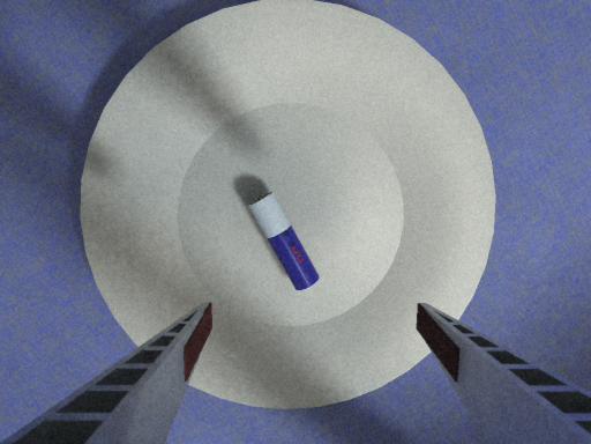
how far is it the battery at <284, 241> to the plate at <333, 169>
about 5.7 centimetres
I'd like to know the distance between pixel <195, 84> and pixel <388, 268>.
about 17.4 centimetres
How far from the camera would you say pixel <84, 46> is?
about 23.4 centimetres
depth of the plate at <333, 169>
about 25.0 centimetres
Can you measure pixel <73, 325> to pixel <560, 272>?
about 35.1 centimetres
